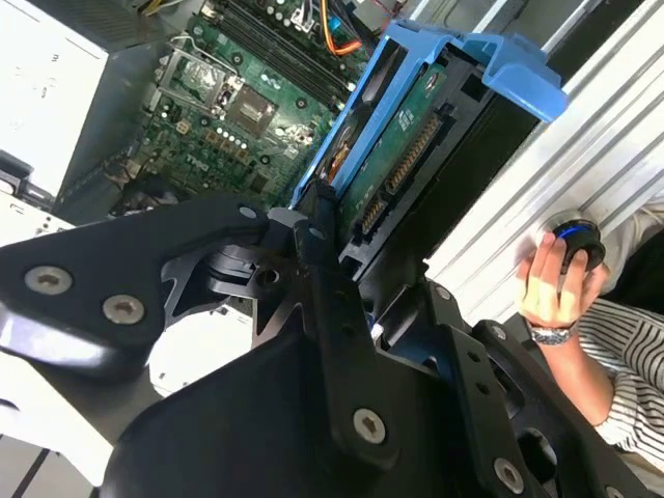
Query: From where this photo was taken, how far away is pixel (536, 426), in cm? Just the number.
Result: 9.5
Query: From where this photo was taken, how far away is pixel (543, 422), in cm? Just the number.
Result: 9.5
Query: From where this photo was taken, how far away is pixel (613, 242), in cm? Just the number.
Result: 73.7
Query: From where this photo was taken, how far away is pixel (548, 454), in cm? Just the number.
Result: 9.0
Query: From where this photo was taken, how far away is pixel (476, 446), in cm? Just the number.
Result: 6.9
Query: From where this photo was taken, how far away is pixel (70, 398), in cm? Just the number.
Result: 6.0
